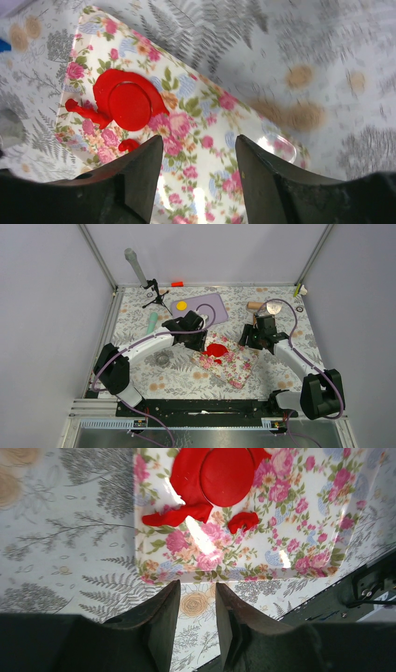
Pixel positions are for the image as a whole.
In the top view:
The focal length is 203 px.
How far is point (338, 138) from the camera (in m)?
0.187
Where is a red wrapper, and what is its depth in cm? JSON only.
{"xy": [130, 105], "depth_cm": 25.2}
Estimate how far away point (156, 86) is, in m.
0.237
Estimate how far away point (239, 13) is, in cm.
18.6
